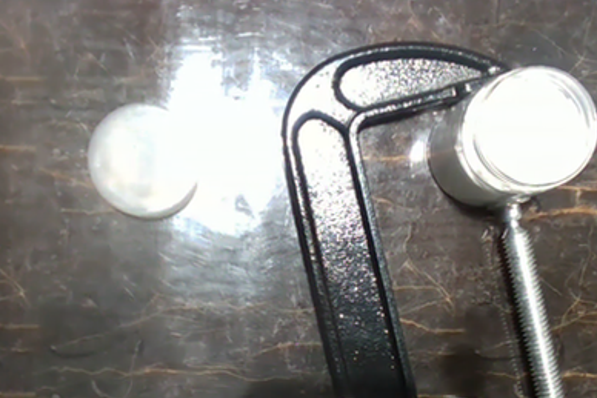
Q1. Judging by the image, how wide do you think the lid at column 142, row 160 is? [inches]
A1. I'd say 2.4 in.

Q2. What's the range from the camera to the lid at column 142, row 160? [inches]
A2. I'd say 15.8 in.

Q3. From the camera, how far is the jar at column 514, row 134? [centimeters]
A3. I'd estimate 35.3 cm.

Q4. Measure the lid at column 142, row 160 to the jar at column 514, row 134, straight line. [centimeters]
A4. Best guess: 20.4 cm.

